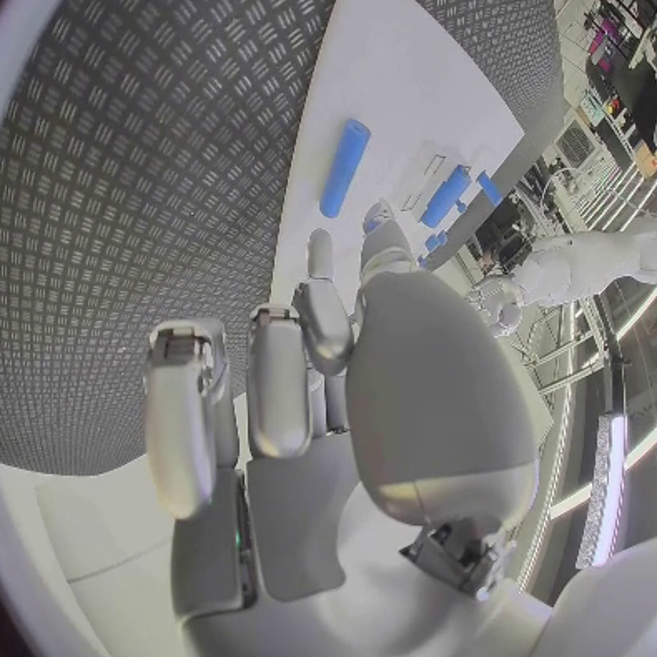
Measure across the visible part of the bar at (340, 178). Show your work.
True size ~ 5.0 cm
Edges: (328, 217), (359, 122)
Size in the image = sqrt((359 - 328)**2 + (217 - 122)**2) = 100 px
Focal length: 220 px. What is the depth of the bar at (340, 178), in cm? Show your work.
Distance = focal length * true size / size in the image = 220 * 5.0 / 100 = 11.0 cm
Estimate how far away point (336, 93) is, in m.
0.09
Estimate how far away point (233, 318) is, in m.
0.19
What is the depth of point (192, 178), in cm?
7.9
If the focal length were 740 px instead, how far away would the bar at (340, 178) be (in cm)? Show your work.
Distance = focal length * true size / size in the image = 740 * 5.0 / 100 = 37.0 cm
